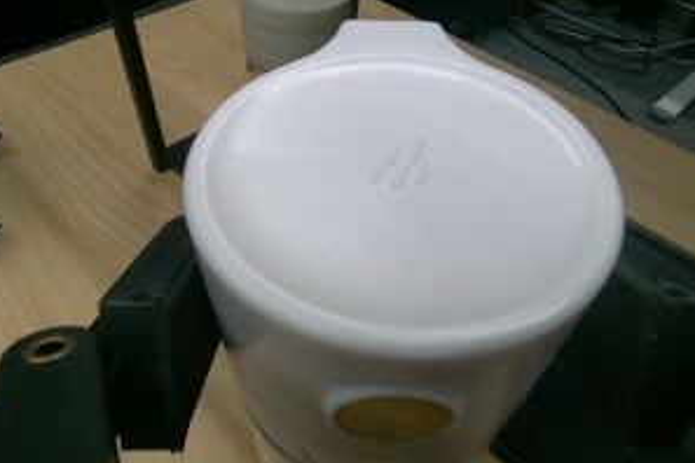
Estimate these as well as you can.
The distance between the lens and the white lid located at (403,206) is 68 millimetres.
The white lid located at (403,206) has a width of 58 millimetres.
